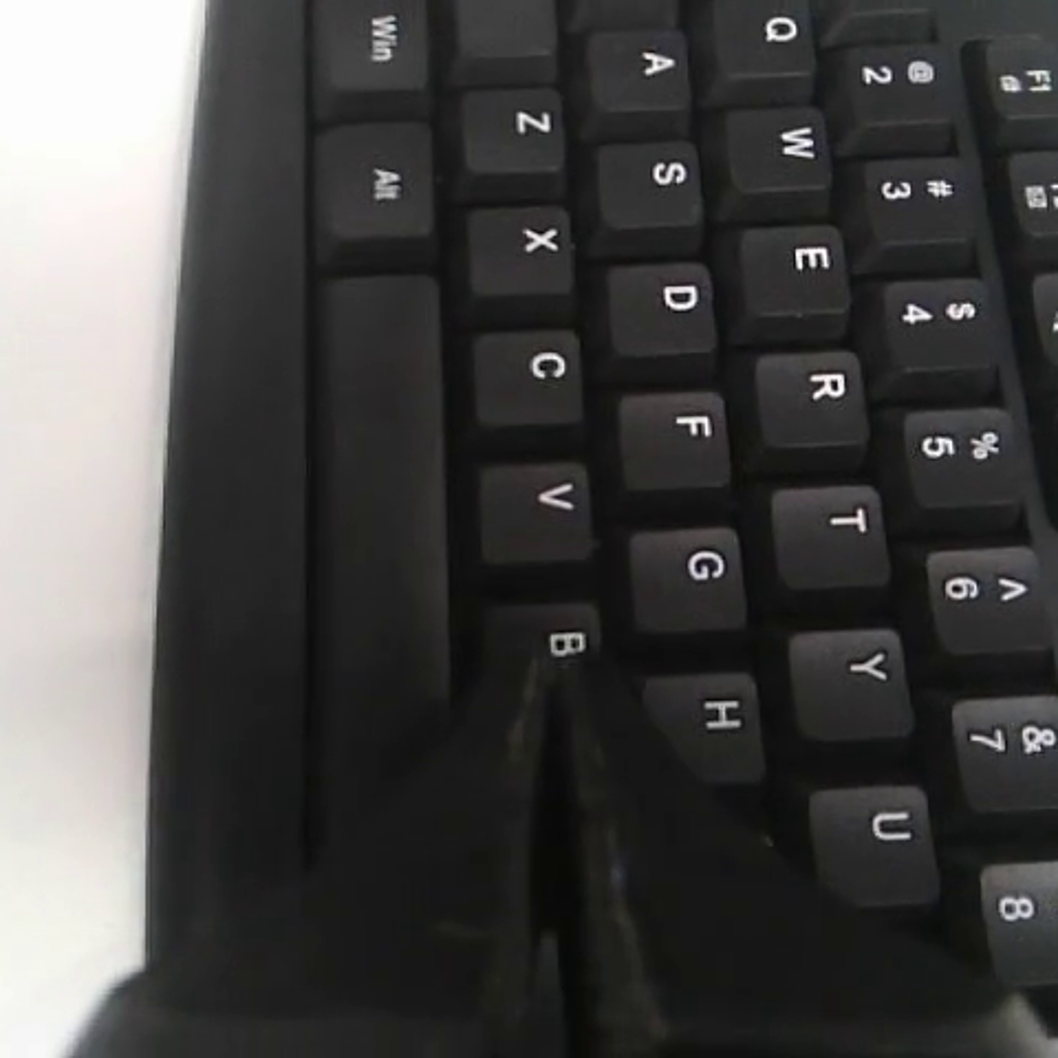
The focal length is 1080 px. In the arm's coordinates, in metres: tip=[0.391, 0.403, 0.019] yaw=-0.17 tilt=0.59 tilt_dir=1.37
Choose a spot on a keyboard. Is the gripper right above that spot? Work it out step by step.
Keyboard: pixel (805, 397)
Spot straight below the gripper: (546, 785)
Gap right in the image ≈ 0.035 m
Gap up in the image ≈ 0.051 m
Image right, in the arm's axes = (cos(yaw), sin(yaw)) = (cos(-0.17), sin(-0.17)) = (0.986, -0.169)
Image up, in the arm's axes = (-sin(yaw), cos(yaw)) = (0.169, 0.986)
Move = gap right × image right + gap up × image up = 0.035 × (0.986, -0.169) + 0.051 × (0.169, 0.986) = (0.043, 0.044) m
Target = tip + move = (0.391, 0.403) + (0.043, 0.044) = (0.434, 0.447) m
Distance to move = √(0.043² + 0.044²) = 0.062 m
Lined up (within 0.02 m)? 0.062 ≥ 0.02, so no
